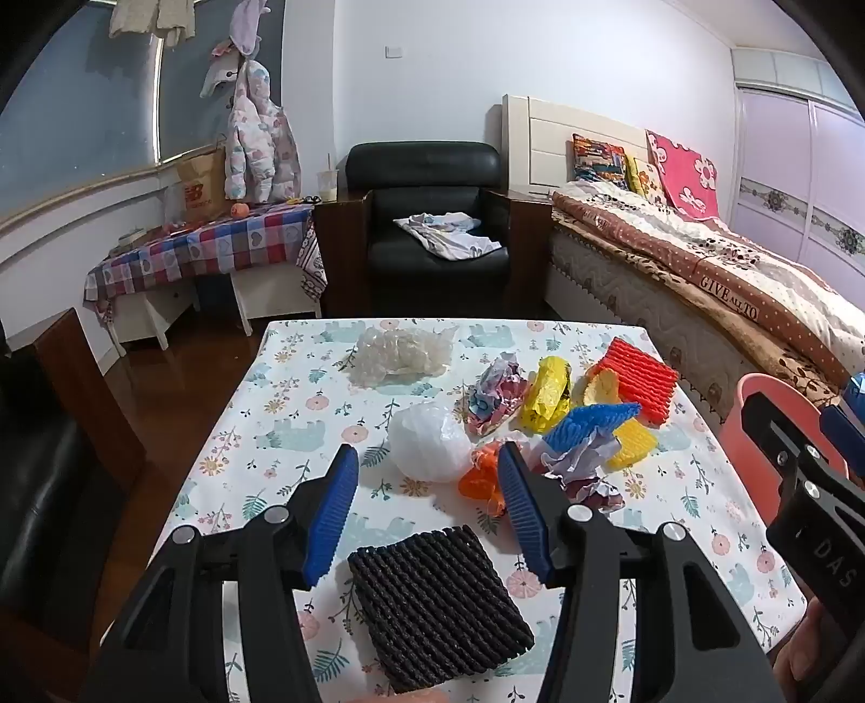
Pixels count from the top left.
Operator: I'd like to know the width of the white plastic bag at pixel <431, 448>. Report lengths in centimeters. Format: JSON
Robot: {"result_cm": 5.6}
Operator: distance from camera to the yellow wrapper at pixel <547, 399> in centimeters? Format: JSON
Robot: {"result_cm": 28.4}
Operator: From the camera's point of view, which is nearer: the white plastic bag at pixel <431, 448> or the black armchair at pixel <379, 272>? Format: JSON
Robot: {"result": "white plastic bag"}
